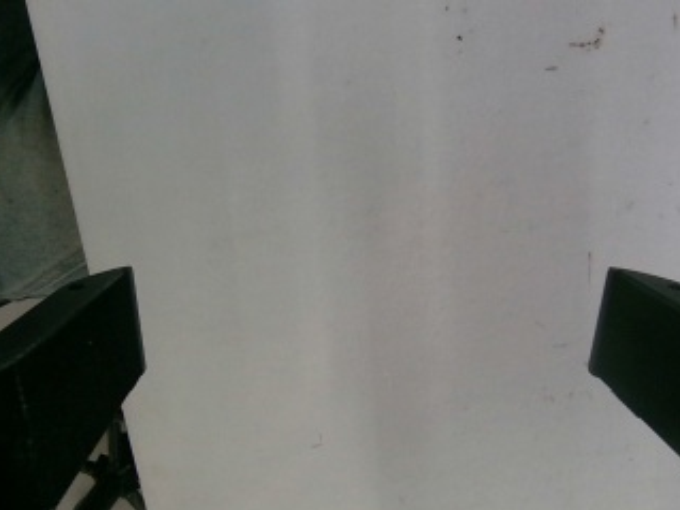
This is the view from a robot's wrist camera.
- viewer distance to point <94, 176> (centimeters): 21.2
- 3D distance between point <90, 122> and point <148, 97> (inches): 1.2
